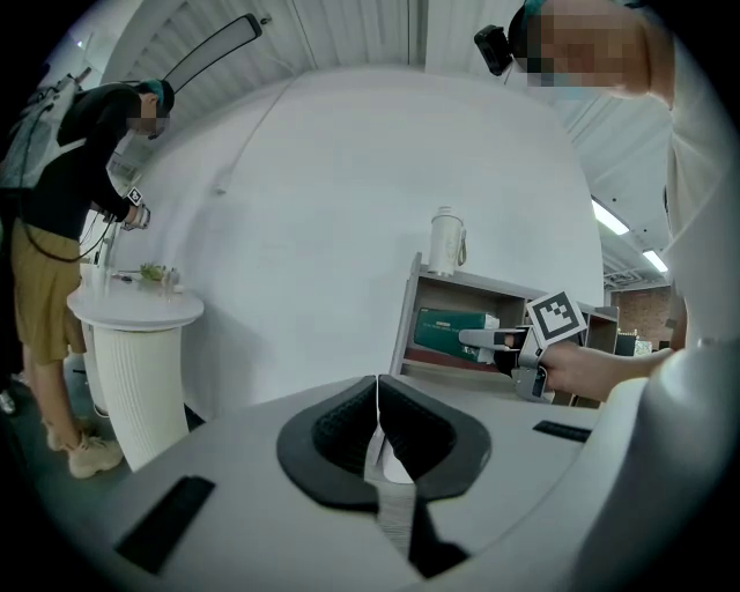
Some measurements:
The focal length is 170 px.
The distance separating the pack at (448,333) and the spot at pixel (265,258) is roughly sixty-six centimetres.
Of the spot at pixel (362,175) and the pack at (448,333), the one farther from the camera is the spot at pixel (362,175).
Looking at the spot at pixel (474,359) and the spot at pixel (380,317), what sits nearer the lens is the spot at pixel (474,359).
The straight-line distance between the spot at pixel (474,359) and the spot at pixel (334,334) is forty-two centimetres.
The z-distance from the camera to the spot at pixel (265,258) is sixty centimetres.
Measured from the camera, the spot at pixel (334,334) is fifty-five centimetres away.
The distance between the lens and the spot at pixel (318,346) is fifty-six centimetres.
